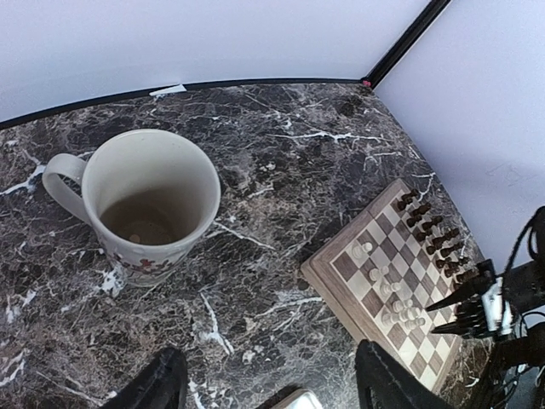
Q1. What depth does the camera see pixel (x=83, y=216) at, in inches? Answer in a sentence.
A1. Pixel (x=83, y=216) appears at a camera distance of 8.5 in.

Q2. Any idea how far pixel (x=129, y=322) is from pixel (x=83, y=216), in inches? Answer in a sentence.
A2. The 3D distance between pixel (x=129, y=322) and pixel (x=83, y=216) comes to 4.4 in.

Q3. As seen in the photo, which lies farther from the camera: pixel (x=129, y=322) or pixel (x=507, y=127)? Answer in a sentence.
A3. Comparing pixel (x=507, y=127) and pixel (x=129, y=322), the more distant object is pixel (x=507, y=127).

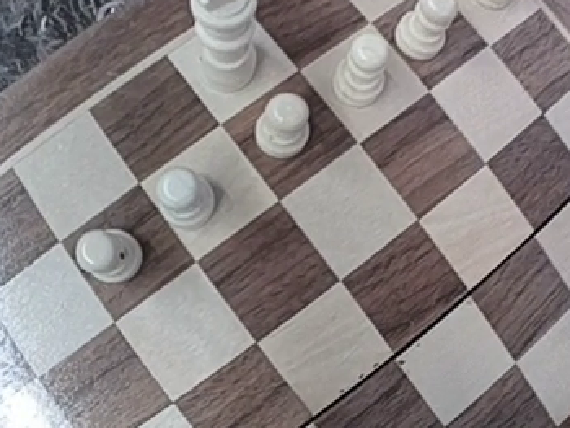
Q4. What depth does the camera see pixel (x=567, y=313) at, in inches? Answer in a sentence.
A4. Pixel (x=567, y=313) appears at a camera distance of 6.7 in.

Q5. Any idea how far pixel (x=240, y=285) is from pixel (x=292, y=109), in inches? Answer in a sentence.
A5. The 3D distance between pixel (x=240, y=285) and pixel (x=292, y=109) comes to 2.1 in.

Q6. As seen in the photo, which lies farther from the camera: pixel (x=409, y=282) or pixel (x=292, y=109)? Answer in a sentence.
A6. Comparing pixel (x=292, y=109) and pixel (x=409, y=282), the more distant object is pixel (x=409, y=282).

